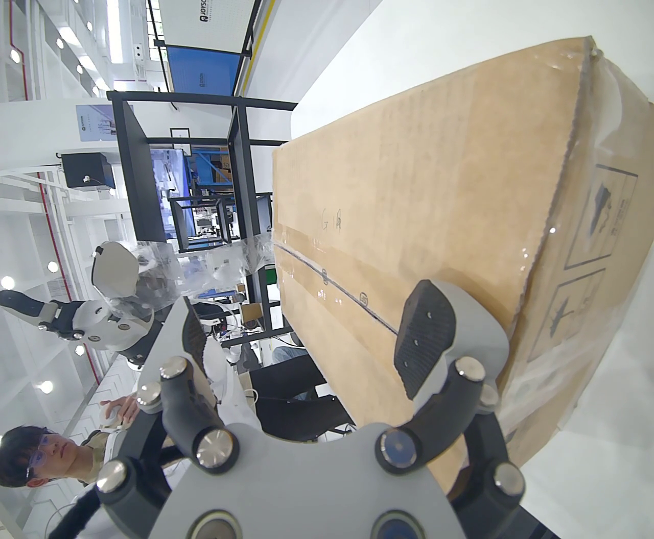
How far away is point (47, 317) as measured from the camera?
24.2cm

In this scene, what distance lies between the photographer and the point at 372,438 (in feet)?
0.185

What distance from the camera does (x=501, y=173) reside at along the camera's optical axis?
74 mm

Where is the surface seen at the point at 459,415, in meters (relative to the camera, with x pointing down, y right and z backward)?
(0.038, 0.037, -0.062)

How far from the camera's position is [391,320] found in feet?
0.451

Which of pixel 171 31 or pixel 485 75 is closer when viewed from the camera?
pixel 485 75

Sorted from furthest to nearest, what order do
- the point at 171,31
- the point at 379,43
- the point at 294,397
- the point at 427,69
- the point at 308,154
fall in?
the point at 171,31 → the point at 294,397 → the point at 379,43 → the point at 427,69 → the point at 308,154

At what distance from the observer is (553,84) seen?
0.058m

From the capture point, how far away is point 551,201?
0.064 m

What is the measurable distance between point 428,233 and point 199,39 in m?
3.146

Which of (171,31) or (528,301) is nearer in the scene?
(528,301)

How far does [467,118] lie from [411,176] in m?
0.031

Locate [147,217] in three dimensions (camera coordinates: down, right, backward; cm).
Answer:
(-15.6, -52.8, -74.4)

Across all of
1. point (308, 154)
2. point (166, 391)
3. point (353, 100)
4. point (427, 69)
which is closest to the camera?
point (166, 391)

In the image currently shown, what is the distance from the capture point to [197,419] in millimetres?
64

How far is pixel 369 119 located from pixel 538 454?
334 mm

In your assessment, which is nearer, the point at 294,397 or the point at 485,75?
the point at 485,75

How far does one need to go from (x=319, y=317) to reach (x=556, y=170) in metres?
0.201

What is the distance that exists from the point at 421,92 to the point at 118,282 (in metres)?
0.284

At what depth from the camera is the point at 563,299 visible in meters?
0.082

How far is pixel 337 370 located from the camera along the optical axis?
21.8 centimetres

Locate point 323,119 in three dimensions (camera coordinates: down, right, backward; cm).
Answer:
(-30.4, 0.8, -49.3)

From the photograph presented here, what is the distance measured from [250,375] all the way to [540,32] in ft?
3.612
